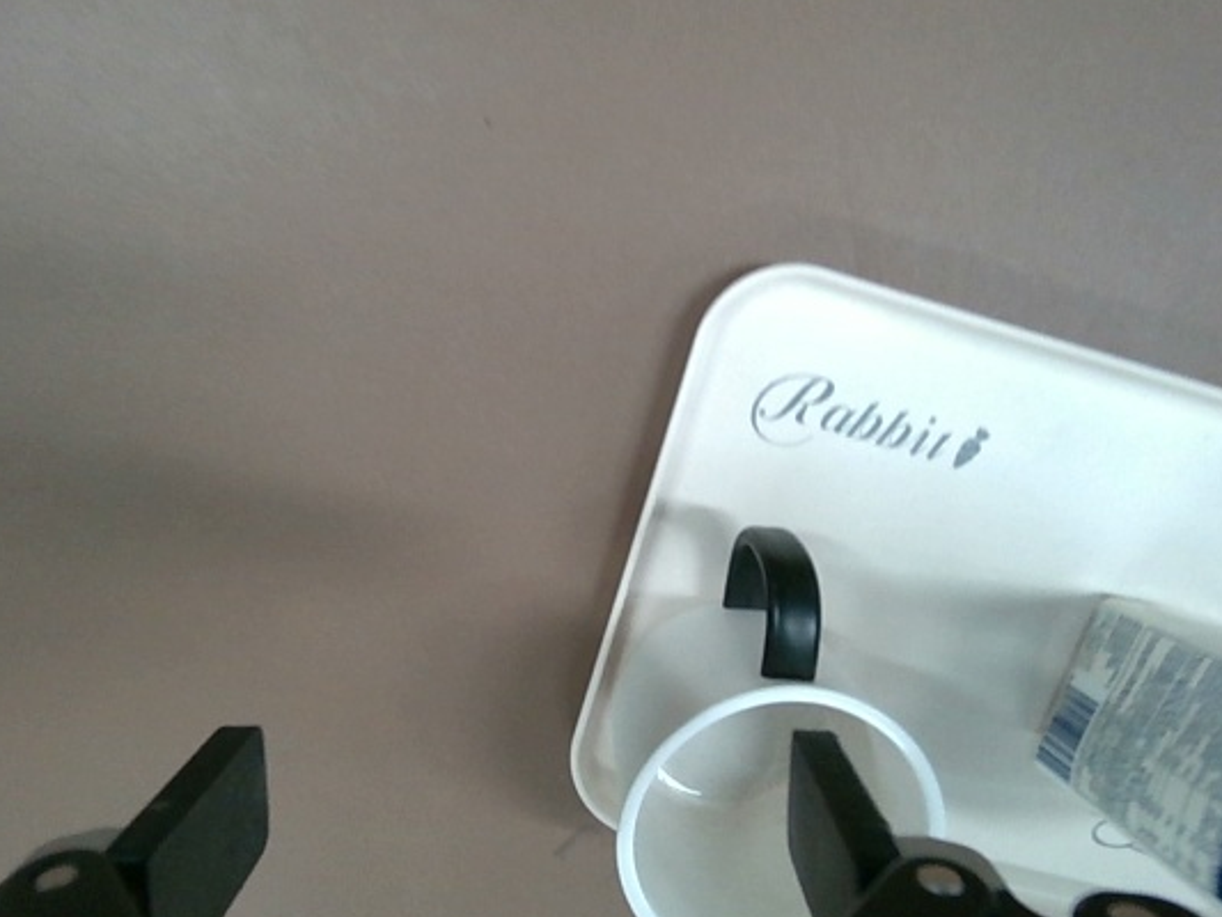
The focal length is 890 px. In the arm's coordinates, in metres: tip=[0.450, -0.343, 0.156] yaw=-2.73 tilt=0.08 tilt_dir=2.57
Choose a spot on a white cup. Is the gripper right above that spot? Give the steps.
White cup: at (709, 881)
Where the gripper would land: (535, 543)
Error right in the picture ≈ 0.056 m
Error up in the picture ≈ -0.104 m
Picture right, in the arm's axes = (cos(yaw), sin(yaw)) = (cos(-2.73), sin(-2.73)) = (-0.916, -0.400)
Picture up, in the arm's axes = (-sin(yaw), cos(yaw)) = (0.400, -0.916)
Move = error right × picture right + error up × picture up = 0.056 × (-0.916, -0.400) + (-0.104) × (0.400, -0.916) = (-0.093, 0.073) m
Goal = tip + move = (0.450, -0.343) + (-0.093, 0.073) = (0.357, -0.270) m
Distance to move = √((-0.093)² + 0.073²) = 0.118 m
Lined up (within 0.02 m)? 0.118 ≥ 0.02, so no
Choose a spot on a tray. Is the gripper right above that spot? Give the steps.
Tray: at (980, 477)
Where the gripper would land: (535, 543)
Error right in the picture ≈ 0.165 m
Error up in the picture ≈ 0.022 m
Picture right, in the arm's axes = (cos(yaw), sin(yaw)) = (cos(-2.73), sin(-2.73)) = (-0.916, -0.400)
Picture up, in the arm's axes = (-sin(yaw), cos(yaw)) = (0.400, -0.916)
Move = error right × picture right + error up × picture up = 0.165 × (-0.916, -0.400) + 0.022 × (0.400, -0.916) = (-0.142, -0.086) m
Goal = tip + move = (0.450, -0.343) + (-0.142, -0.086) = (0.308, -0.429) m
Distance to move = √((-0.142)² + (-0.086)²) = 0.166 m
Lined up (within 0.02 m)? 0.166 ≥ 0.02, so no
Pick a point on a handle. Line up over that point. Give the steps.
Handle: at (771, 571)
Where the gripper would land: (535, 543)
Error right in the picture ≈ 0.071 m
Error up in the picture ≈ 0.007 m (measured parallel to the ground, though from here the point appears below the landing spot)
Picture right, in the arm's axes = (cos(yaw), sin(yaw)) = (cos(-2.73), sin(-2.73)) = (-0.916, -0.400)
Picture up, in the arm's axes = (-sin(yaw), cos(yaw)) = (0.400, -0.916)
Move = error right × picture right + error up × picture up = 0.071 × (-0.916, -0.400) + 0.007 × (0.400, -0.916) = (-0.062, -0.035) m
Goal = tip + move = (0.450, -0.343) + (-0.062, -0.035) = (0.388, -0.378) m
Distance to move = √((-0.062)² + (-0.035)²) = 0.071 m
Lined up before the move (within 0.02 m)? 0.071 ≥ 0.02, so no
